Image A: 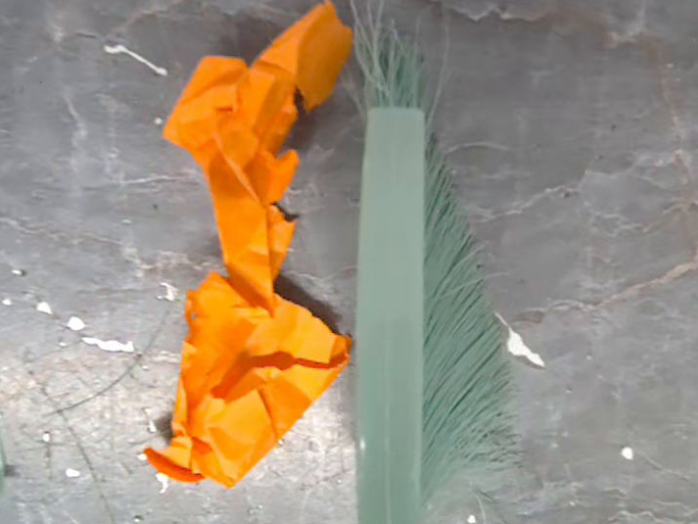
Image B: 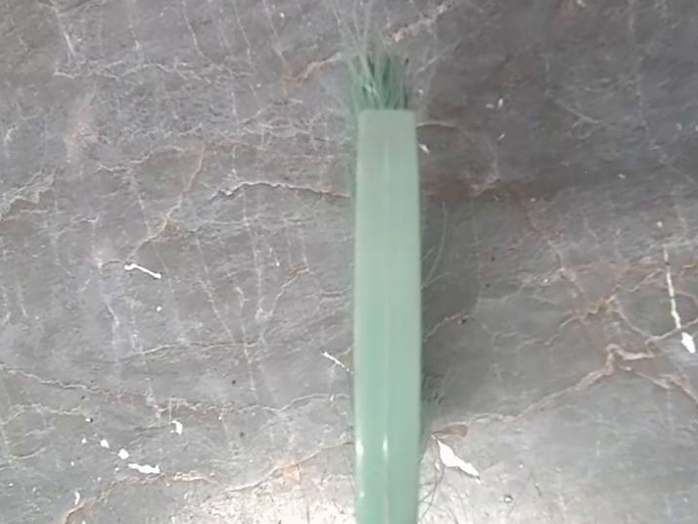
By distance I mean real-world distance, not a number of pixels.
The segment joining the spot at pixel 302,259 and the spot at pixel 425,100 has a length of 6.6cm.
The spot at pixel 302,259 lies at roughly 23.7cm from the camera.
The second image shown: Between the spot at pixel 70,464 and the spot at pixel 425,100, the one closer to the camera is the spot at pixel 425,100.
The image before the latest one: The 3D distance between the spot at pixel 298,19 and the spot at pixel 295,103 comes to 2.0cm.
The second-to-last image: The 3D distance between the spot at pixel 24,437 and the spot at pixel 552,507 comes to 17.1cm.
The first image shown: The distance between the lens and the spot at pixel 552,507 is 21.8cm.
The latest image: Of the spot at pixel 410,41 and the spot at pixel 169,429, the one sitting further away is the spot at pixel 169,429.
